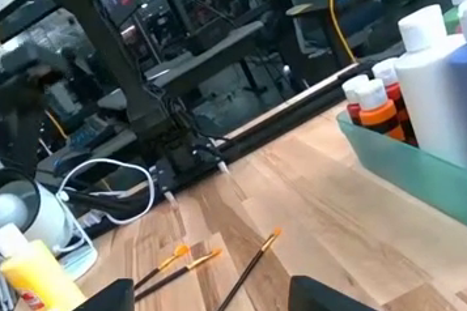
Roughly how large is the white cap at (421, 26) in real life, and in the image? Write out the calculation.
Physical size ≈ 2.6 cm
Opposite edges: (417, 11), (428, 46)
Apparent size = sqrt((428 - 417)^2 + (46 - 11)^2) = 37 px
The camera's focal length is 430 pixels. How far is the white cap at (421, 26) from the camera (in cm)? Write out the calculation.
Depth = focal length * physical size / apparent size = 430 * 2.6 / 37 = 30.2 cm
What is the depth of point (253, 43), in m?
1.187
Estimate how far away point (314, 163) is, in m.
0.580
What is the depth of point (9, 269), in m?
0.404
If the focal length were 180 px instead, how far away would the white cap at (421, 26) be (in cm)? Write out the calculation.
Depth = focal length * physical size / apparent size = 180 * 2.6 / 37 = 12.6 cm
